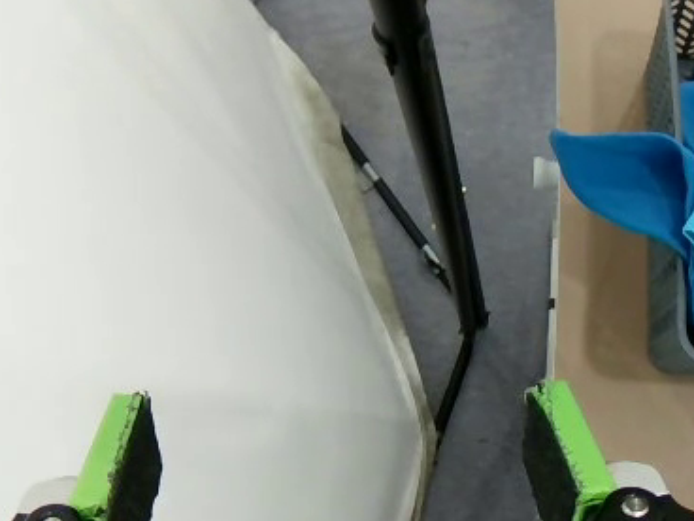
1. Calculate the distance from the spot at (357, 197) to the black pole at (389, 34). Give it in inches.
46.1 inches
2. Calculate the distance from the spot at (219, 114) to the spot at (438, 467). Give it in inches.
33.8 inches
3. Calculate the distance from the spot at (336, 276) to the spot at (644, 285). Give it in inches.
27.0 inches
4. Calculate the distance from the spot at (508, 512) to the spot at (61, 268). Give it in inches.
46.2 inches
5. Is distance camera to the black pole at (389, 34) smaller than 10 inches? Write 1 for yes and 0 for no.
0
6. How far is the spot at (336, 276) from me, looking through this camera (inches)?
45.4 inches
